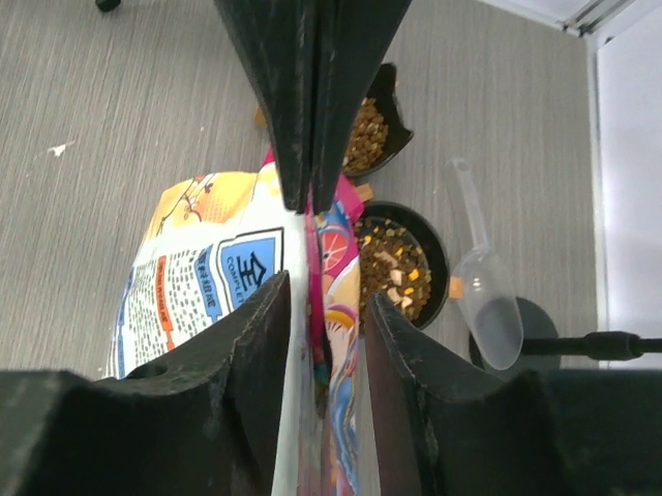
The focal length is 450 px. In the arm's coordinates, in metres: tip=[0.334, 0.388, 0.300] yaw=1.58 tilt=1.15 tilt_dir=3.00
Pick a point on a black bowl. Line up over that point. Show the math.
Black bowl: at (381, 211)
Where the gripper would land: (314, 302)
Gap right in the picture: about 0.137 m
Gap up in the picture: about 0.123 m
Picture right, in the arm's axes = (cos(yaw), sin(yaw)) = (cos(1.58), sin(1.58)) = (-0.009, 1.000)
Picture up, in the arm's axes = (-sin(yaw), cos(yaw)) = (-1.000, -0.009)
Move = gap right * picture right + gap up * picture up = 0.137 * (-0.009, 1.000) + 0.123 * (-1.000, -0.009) = (-0.124, 0.136) m
New position = tip + move = (0.334, 0.388) + (-0.124, 0.136) = (0.210, 0.524) m
Length of the move = sqrt((-0.124)^2 + 0.136^2) = 0.184 m
Already lined up (within 0.02 m)? 0.184 >= 0.02, so no
